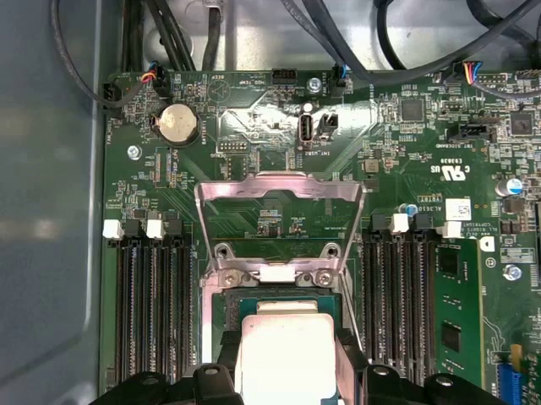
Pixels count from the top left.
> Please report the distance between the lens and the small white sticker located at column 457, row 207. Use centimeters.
About 17.3 centimeters
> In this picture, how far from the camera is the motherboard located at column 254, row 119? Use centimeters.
About 17.6 centimeters
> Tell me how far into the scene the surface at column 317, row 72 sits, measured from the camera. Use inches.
About 7.0 inches
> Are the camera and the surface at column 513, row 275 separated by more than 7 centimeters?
Yes
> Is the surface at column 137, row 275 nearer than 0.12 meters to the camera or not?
No
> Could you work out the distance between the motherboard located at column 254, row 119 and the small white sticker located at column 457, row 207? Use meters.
About 0.116 meters
